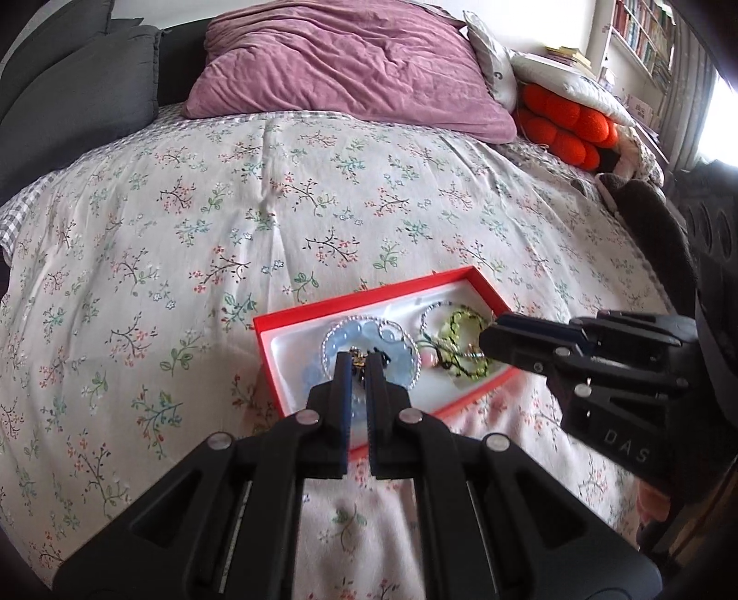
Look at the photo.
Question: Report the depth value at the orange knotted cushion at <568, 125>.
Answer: Looks like 0.575 m.

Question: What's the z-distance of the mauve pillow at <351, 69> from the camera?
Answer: That's 0.473 m.

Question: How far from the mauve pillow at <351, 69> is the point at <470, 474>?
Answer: 0.667 m or so.

